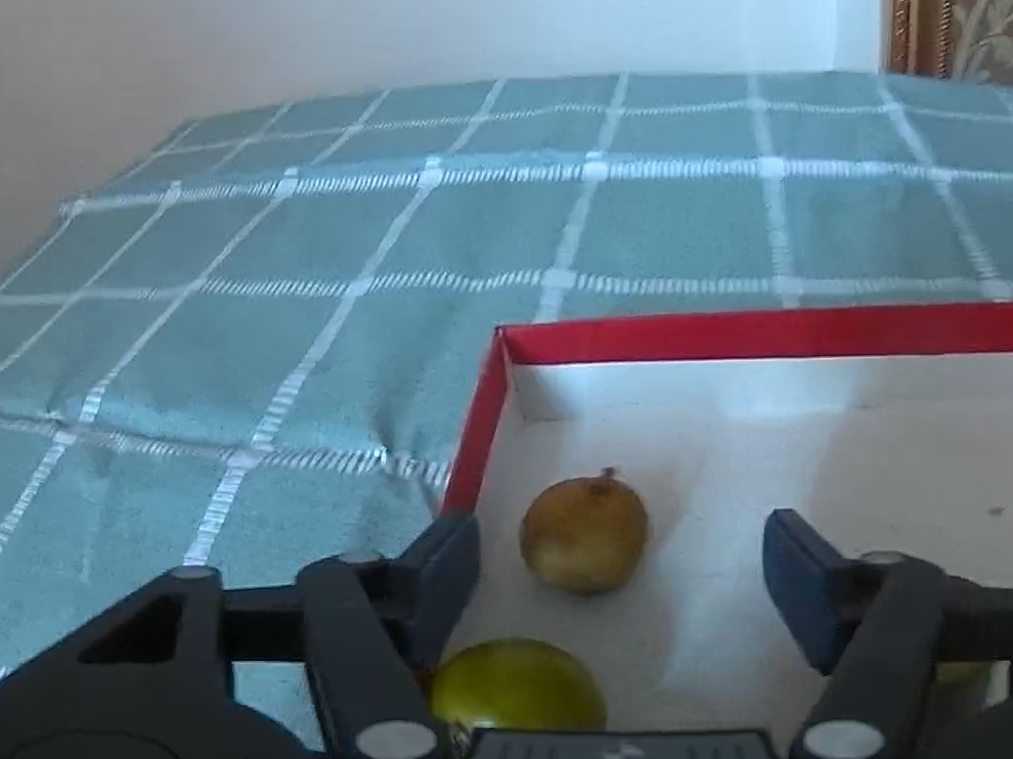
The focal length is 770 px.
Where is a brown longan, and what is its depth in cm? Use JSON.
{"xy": [583, 535], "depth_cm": 17.0}
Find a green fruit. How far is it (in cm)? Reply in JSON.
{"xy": [520, 685], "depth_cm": 12.8}
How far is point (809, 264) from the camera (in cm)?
30.7
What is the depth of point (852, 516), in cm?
19.4
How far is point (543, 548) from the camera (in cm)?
17.1
